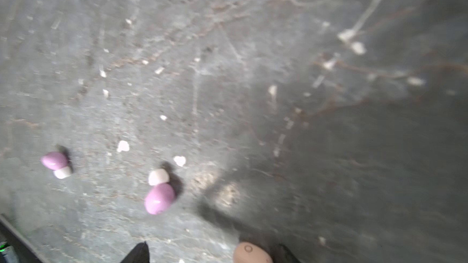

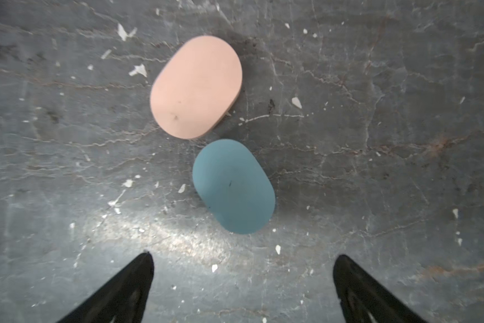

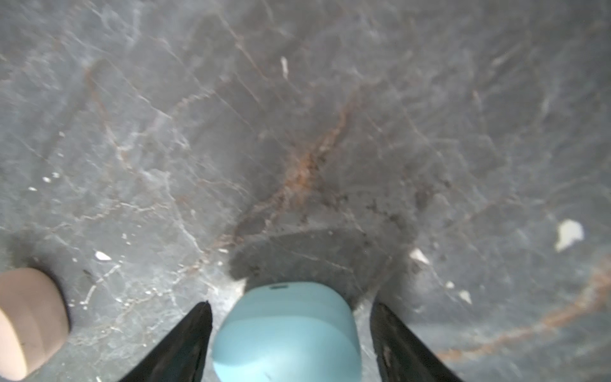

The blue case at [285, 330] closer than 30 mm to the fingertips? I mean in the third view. Yes.
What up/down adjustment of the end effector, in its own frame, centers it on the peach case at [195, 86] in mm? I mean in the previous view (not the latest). You need 73 mm up.
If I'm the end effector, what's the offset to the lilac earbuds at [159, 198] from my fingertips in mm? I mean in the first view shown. Head 34 mm to the left, 14 mm up and 23 mm forward.
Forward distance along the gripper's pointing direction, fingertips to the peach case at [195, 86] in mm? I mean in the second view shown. Approx. 48 mm.
